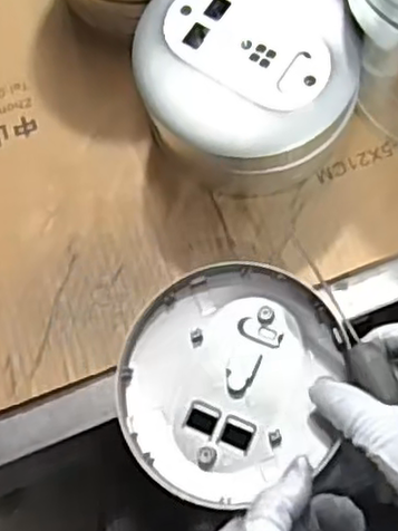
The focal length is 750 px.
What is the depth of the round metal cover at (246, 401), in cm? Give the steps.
Edges: (231, 262), (231, 510)
True size: about 14.5 cm
Apparent size = 510 - 262 = 248 px
Distance from the camera = focal length * true size / apparent size = 750 * 14.5 / 248 = 43.9 cm
